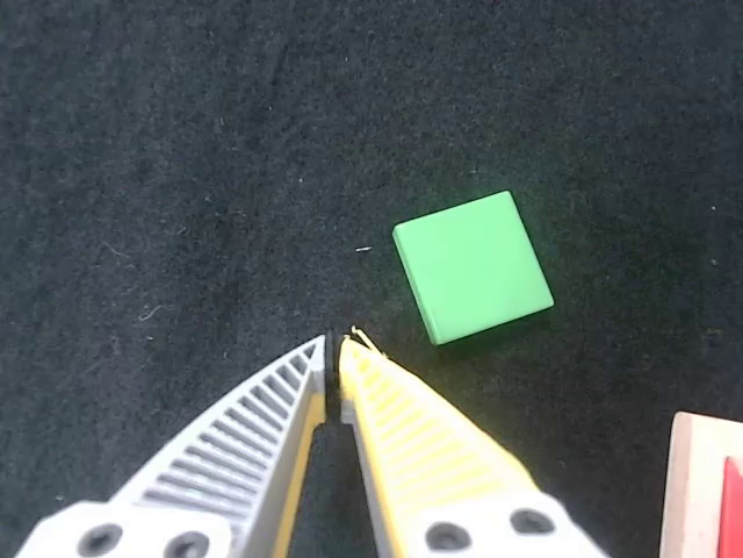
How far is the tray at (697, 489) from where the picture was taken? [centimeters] 14.1 centimeters.
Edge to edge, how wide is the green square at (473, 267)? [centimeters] 3.5 centimeters.
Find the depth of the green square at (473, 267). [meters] 0.145 meters.
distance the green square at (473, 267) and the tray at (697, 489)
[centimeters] 8.4 centimeters.
